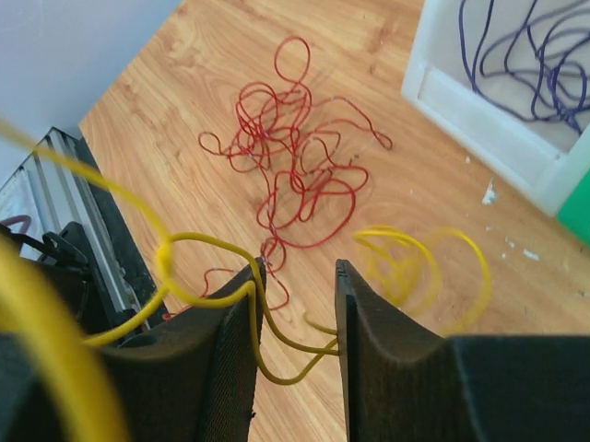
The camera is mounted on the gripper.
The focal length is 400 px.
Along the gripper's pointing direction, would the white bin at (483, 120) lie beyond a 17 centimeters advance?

No

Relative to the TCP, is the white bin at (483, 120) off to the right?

Yes

